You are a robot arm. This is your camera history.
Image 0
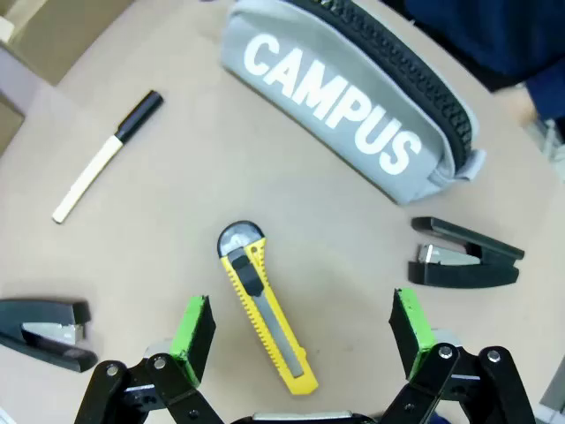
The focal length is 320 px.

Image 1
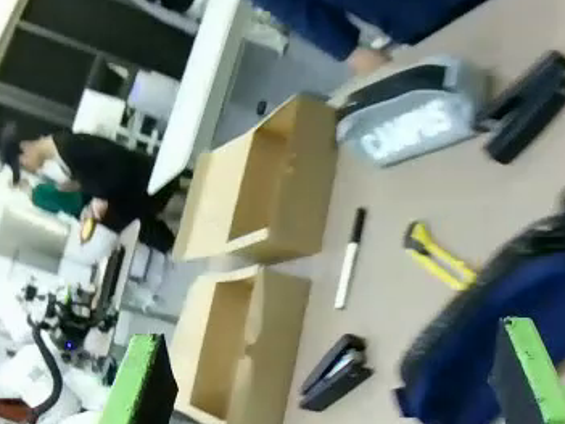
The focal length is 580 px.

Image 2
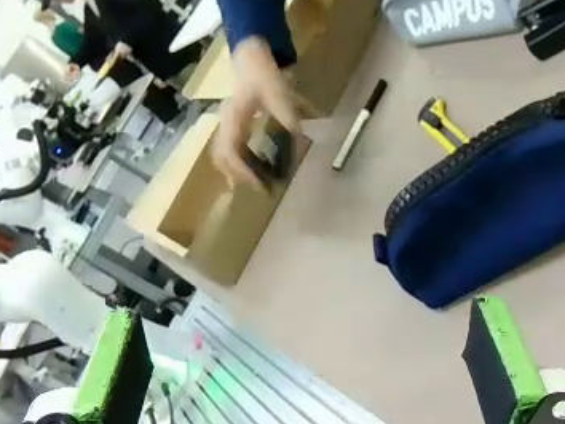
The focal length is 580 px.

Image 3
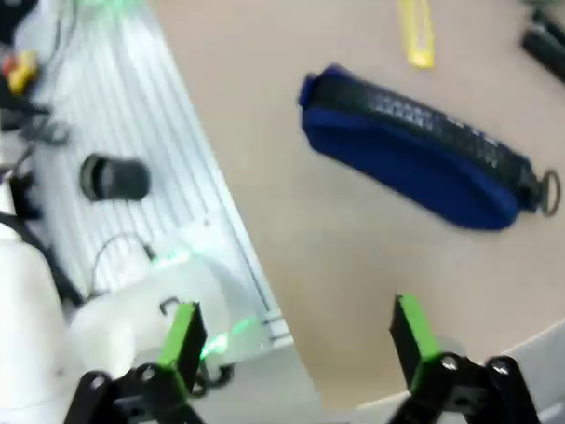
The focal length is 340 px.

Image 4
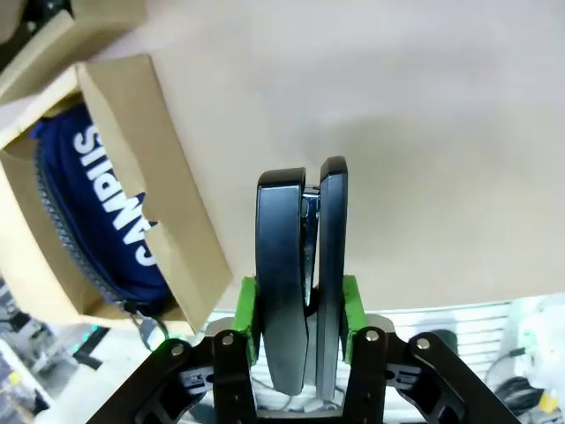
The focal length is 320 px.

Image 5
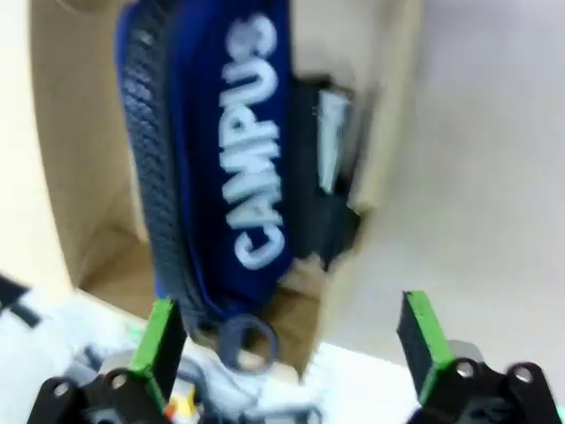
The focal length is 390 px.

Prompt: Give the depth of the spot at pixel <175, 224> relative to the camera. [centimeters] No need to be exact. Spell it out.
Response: Seventeen centimetres

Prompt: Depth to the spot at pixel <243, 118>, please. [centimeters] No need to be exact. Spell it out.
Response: Twenty-one centimetres

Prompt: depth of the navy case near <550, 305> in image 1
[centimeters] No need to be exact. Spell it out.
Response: Thirty-eight centimetres

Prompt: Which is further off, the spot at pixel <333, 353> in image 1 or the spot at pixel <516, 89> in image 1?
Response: The spot at pixel <333, 353> in image 1

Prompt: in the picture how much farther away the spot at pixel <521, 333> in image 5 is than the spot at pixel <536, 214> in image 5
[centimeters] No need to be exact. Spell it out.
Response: Four centimetres

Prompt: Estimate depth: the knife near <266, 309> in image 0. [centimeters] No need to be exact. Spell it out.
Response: Twenty-four centimetres

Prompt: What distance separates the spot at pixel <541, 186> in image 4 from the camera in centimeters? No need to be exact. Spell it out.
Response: Twenty centimetres

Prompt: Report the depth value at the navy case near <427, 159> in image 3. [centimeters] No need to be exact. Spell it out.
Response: Twenty-six centimetres

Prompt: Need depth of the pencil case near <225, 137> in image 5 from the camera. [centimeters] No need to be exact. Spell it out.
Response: Twenty centimetres

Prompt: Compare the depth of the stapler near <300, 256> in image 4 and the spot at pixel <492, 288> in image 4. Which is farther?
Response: The spot at pixel <492, 288> in image 4

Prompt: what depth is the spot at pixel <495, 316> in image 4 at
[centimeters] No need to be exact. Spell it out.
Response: Forty-two centimetres

